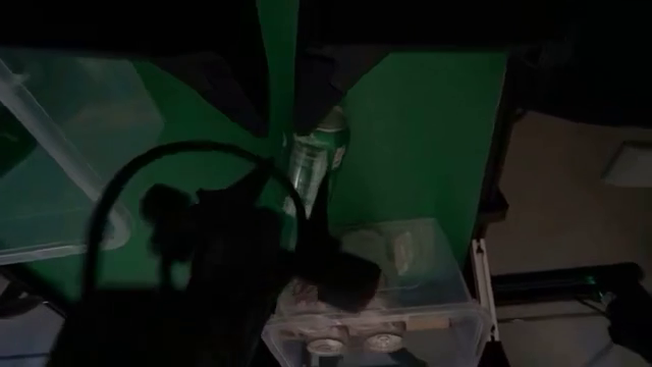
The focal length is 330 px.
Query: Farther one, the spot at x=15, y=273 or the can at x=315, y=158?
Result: spot at x=15, y=273
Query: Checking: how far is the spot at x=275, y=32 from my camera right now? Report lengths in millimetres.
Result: 299
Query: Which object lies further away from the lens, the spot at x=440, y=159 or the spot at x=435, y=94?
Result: spot at x=440, y=159
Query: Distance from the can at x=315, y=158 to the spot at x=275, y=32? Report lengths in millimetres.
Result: 119
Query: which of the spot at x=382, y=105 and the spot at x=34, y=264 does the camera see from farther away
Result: spot at x=34, y=264
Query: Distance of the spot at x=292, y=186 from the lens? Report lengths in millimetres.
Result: 329
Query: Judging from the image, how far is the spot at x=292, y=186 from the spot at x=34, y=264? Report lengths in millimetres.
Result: 503
